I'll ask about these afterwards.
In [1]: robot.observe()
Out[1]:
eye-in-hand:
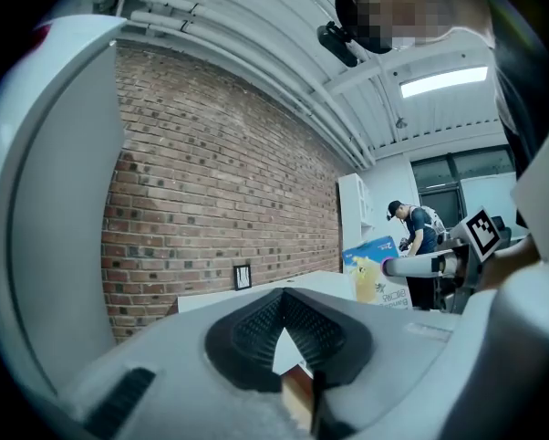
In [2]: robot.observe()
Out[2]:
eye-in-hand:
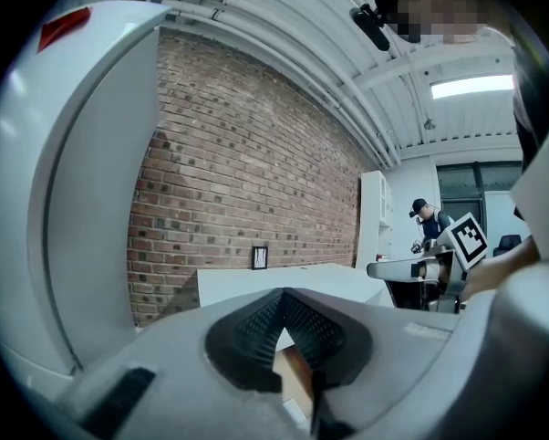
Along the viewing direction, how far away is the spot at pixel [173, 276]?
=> 62.5 cm
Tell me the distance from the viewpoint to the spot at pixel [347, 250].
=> 155.6 cm
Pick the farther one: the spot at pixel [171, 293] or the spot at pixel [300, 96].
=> The spot at pixel [300, 96]
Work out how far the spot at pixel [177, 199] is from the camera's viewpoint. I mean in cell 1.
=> 65.1 cm
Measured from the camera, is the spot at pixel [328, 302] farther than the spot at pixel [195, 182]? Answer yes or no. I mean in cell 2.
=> No
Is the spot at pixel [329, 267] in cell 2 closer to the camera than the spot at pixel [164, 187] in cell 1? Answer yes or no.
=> No
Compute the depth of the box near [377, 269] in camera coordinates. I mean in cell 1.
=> 17.4 cm
